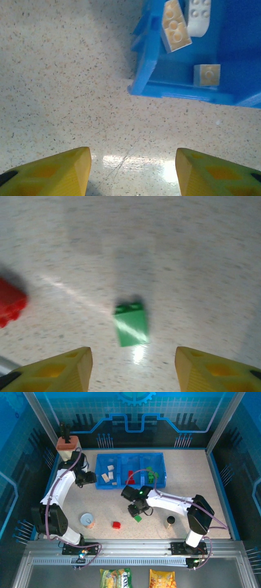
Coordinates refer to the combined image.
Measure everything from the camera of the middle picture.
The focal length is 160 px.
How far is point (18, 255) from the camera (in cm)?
15.5
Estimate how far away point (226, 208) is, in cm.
14.3
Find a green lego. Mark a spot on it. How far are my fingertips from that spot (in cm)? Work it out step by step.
Where the fingertips would meet: pixel (133, 354), depth ≈ 9.3 cm
Green lego: pixel (131, 324), depth ≈ 15.9 cm
Forward = object depth - fingertip depth = 15.9 - 9.3 = 6.6 cm
Right of the fingertips ≈ -0.1 cm
Down from the fingertips ≈ -0.6 cm
Distance = √(forward² + right² + down²) = √(6.6² + (-0.1)² + (-0.6)²) = 6.6 cm
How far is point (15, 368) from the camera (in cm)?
19.1
